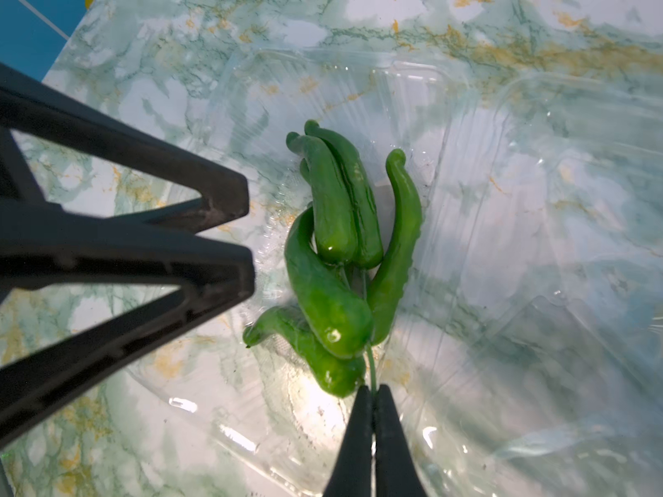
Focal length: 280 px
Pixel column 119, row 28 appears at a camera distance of 31 centimeters.
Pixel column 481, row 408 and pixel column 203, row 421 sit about 17 centimeters from each other.
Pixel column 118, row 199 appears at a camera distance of 27 centimeters.
